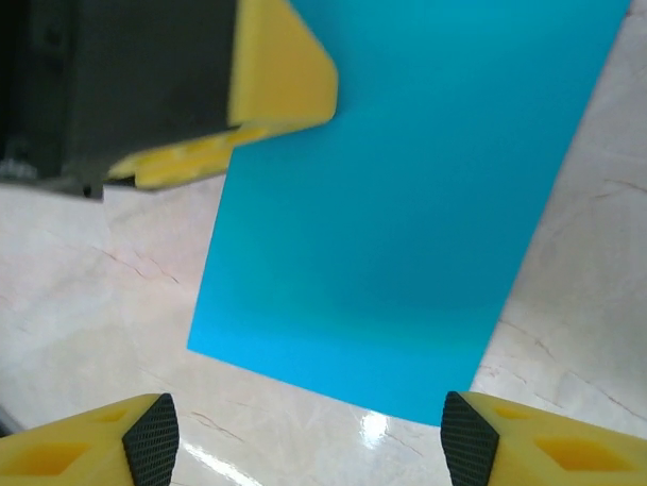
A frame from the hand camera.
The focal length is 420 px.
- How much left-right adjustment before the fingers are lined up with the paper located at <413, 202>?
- Probably 3.4 centimeters right.
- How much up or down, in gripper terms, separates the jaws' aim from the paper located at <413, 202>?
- It's 2.9 centimeters up.
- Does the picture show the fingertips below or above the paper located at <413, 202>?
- The fingertips appear below the paper located at <413, 202> in the picture.
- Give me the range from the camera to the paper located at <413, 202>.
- Estimated at 13.3 centimeters.
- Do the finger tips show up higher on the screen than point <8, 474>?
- Yes.
